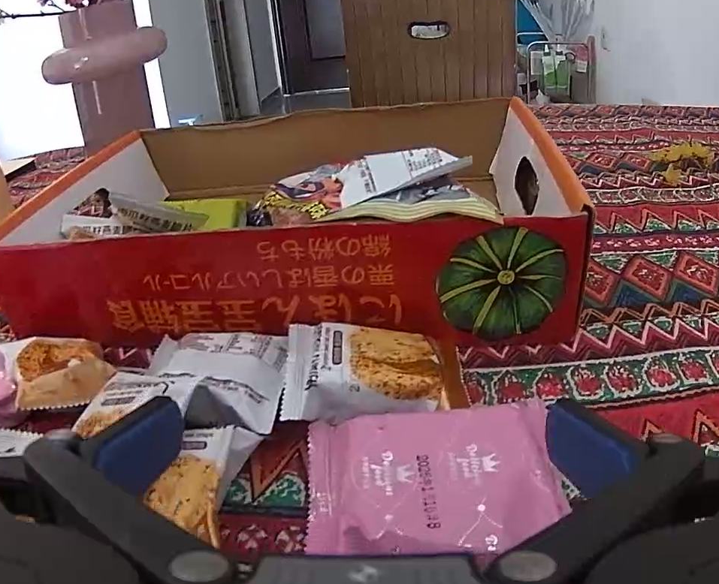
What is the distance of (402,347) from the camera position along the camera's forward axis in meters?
0.231

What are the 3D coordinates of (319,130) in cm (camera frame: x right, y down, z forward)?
(-3.2, -13.0, 43.9)

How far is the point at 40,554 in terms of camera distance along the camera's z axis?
52mm

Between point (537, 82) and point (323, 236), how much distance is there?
1.868 metres

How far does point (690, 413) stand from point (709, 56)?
1.155 m

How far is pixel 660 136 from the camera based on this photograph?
0.539 metres

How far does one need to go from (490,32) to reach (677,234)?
934 millimetres

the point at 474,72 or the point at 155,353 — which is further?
the point at 474,72

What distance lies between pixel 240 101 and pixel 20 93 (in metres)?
1.562

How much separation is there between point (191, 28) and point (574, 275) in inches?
131.43

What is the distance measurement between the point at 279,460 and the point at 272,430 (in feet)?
0.055

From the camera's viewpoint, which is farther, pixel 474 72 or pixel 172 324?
pixel 474 72

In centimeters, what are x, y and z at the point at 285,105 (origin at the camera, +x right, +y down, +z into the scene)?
(-60.6, -150.8, 433.6)

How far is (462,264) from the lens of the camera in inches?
9.35

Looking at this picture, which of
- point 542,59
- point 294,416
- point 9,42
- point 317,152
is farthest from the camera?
point 9,42

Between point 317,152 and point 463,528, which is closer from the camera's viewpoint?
point 463,528

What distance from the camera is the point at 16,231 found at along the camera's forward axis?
0.299 metres

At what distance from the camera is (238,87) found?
11.993ft

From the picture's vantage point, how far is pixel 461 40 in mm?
1128

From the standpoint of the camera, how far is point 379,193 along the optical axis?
0.254 meters

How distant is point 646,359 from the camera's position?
9.43 inches

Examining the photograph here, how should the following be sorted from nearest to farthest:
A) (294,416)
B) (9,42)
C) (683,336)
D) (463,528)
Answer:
1. (463,528)
2. (294,416)
3. (683,336)
4. (9,42)

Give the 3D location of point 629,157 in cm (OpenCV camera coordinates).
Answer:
(25.8, -12.7, 47.8)
